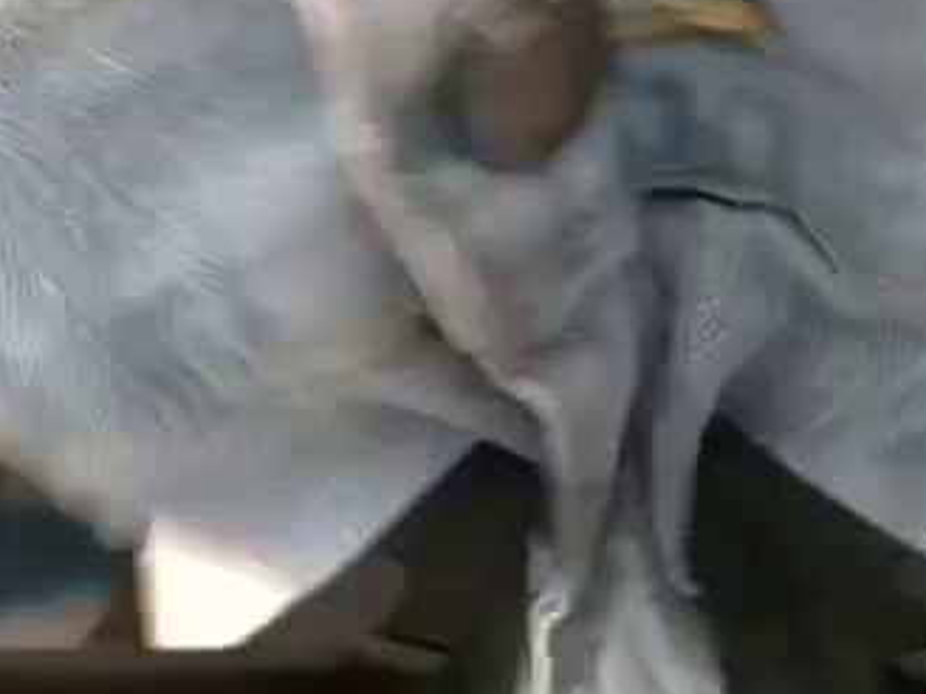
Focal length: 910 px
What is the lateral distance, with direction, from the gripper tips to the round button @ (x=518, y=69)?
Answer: Something like 1.2 centimeters to the left.
